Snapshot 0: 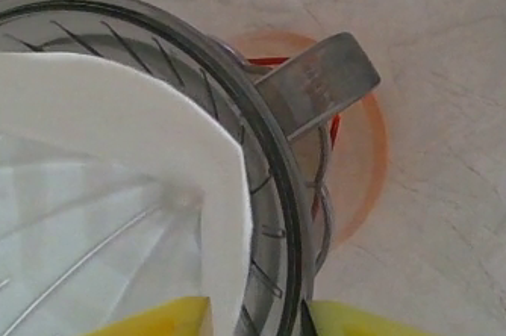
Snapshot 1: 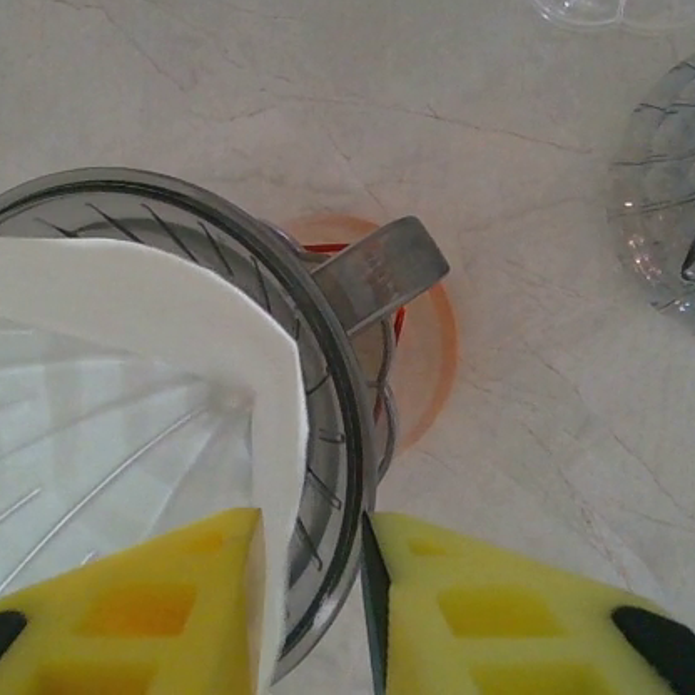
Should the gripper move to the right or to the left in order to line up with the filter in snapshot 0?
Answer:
left
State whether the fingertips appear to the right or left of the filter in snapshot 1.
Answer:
right
